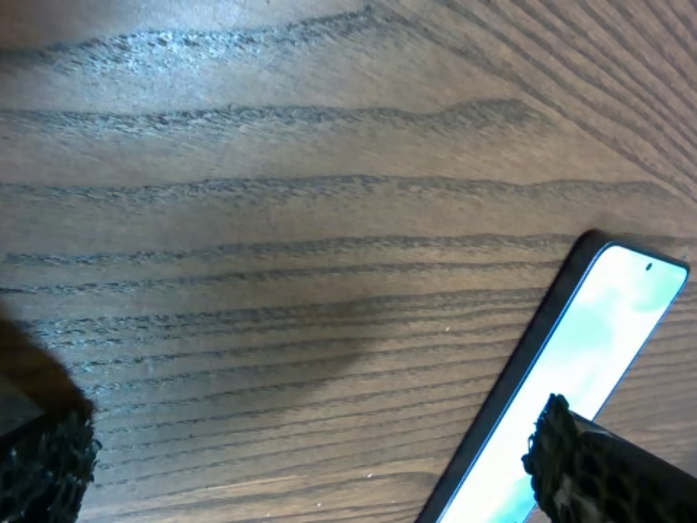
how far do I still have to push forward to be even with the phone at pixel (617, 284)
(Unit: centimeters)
7
